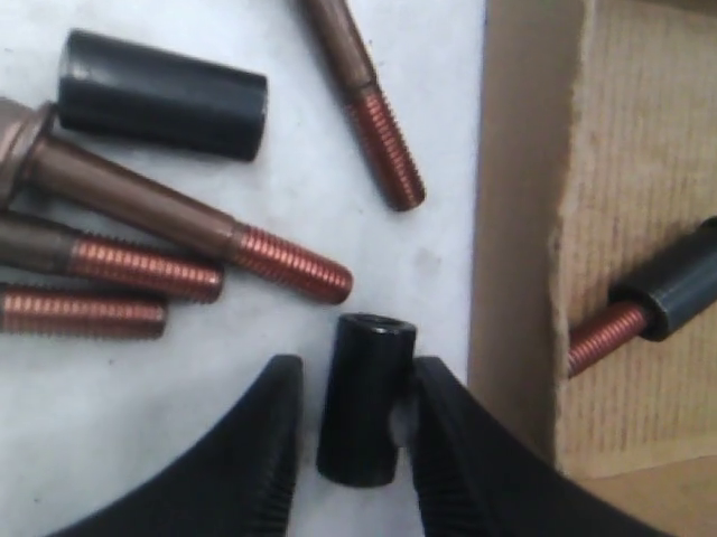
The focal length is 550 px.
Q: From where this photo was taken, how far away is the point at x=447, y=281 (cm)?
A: 13.4
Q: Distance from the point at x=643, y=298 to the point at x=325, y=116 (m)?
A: 0.093
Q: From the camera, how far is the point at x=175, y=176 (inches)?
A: 4.3
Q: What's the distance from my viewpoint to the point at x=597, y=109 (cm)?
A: 14.5
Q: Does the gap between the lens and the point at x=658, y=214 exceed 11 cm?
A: yes
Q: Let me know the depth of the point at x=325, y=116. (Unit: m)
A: 0.120
